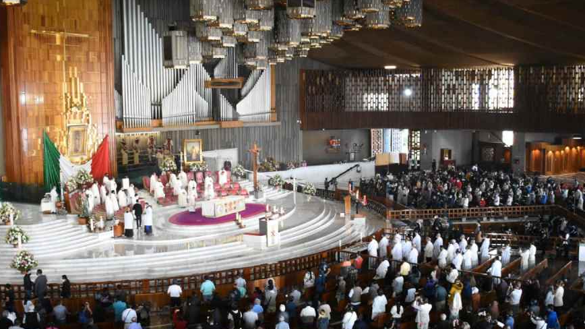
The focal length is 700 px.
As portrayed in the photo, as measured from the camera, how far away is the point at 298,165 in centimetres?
3613

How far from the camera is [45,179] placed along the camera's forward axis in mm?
24614

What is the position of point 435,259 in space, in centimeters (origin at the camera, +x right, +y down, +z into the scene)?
(369, 245, 1791)

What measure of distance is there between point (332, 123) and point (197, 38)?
1514 centimetres

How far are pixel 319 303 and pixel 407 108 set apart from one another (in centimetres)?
2405

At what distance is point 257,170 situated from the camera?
3358 cm

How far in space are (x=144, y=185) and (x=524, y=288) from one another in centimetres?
1558

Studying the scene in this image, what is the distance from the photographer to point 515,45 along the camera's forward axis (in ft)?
94.0

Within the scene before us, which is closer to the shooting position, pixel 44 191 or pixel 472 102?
pixel 44 191

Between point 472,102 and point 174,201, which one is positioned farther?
point 472,102

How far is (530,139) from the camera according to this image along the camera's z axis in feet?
124

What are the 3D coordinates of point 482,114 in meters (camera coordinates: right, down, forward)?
(9.31, -2.42, 34.10)

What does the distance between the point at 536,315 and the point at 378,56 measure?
74.7 feet

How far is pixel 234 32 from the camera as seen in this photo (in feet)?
67.2

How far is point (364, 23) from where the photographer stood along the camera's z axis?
21.7 metres

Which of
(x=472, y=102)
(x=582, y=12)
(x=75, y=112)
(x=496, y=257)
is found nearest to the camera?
(x=496, y=257)

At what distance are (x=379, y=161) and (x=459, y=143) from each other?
4936 mm

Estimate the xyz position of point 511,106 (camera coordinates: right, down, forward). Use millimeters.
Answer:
(10853, -2883, 34479)

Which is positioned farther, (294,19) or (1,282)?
(294,19)

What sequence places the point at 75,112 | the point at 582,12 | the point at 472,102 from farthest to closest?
the point at 472,102, the point at 75,112, the point at 582,12

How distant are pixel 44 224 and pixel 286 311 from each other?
385 inches

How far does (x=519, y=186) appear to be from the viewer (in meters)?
27.9

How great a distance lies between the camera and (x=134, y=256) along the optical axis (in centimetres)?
1831
